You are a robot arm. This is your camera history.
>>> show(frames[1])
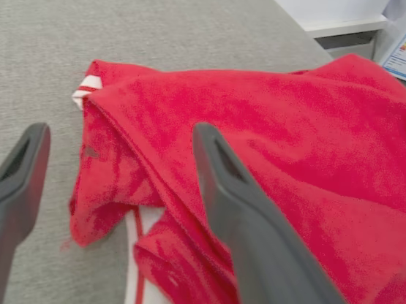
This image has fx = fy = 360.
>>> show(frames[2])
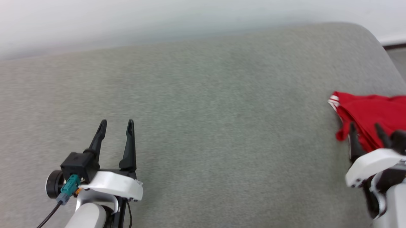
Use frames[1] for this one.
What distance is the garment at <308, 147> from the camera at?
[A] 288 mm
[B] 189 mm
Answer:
[B] 189 mm
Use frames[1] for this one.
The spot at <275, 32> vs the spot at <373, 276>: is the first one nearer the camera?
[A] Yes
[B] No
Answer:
[B] No
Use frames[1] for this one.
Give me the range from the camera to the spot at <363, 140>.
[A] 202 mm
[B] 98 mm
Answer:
[A] 202 mm
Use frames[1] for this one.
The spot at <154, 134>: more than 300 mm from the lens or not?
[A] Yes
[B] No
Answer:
[B] No
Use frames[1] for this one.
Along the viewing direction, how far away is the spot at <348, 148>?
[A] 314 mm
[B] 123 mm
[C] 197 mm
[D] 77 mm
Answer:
[C] 197 mm
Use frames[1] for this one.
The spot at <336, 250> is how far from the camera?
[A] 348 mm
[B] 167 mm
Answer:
[B] 167 mm
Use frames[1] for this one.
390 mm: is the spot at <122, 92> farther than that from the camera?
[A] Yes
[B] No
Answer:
[B] No
